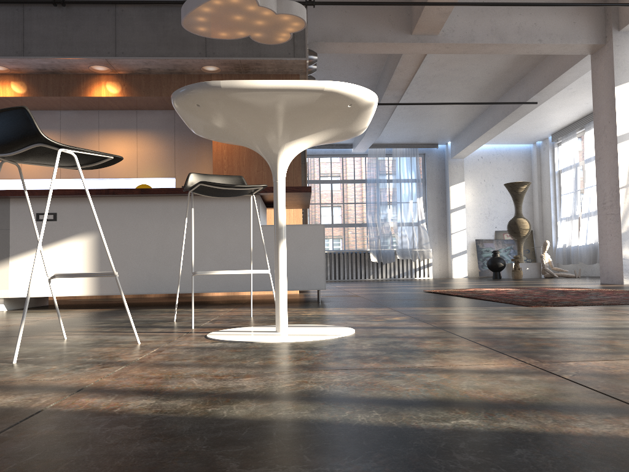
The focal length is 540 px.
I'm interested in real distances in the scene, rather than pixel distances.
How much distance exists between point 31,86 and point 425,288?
5569 mm

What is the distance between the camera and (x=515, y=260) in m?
12.3

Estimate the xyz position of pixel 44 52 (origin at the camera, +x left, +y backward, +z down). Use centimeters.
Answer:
(327, -607, -218)

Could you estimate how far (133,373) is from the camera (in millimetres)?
1425

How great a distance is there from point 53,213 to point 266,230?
1727 millimetres

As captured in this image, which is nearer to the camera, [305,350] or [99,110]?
[305,350]

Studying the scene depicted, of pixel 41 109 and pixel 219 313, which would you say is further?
pixel 41 109

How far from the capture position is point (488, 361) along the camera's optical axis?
1488mm

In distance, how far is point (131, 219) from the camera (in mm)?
4466

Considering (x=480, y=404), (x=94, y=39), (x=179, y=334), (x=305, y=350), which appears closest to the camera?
(x=480, y=404)

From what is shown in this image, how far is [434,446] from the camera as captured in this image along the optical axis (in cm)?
78

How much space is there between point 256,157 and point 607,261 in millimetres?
5089

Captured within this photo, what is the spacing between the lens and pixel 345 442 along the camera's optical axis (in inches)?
32.0

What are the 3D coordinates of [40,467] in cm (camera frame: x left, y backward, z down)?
(40, -73, 30)

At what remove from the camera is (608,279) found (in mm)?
7683

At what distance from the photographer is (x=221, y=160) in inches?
261

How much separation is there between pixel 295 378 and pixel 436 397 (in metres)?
0.37

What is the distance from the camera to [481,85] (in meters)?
11.0

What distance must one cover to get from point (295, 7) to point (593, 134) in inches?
413

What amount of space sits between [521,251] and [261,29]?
31.6 feet

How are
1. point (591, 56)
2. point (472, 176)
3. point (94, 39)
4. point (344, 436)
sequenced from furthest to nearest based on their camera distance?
point (472, 176), point (591, 56), point (94, 39), point (344, 436)

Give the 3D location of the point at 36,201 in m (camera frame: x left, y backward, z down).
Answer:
(2.45, -4.42, -0.38)

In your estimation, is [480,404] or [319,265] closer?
[480,404]
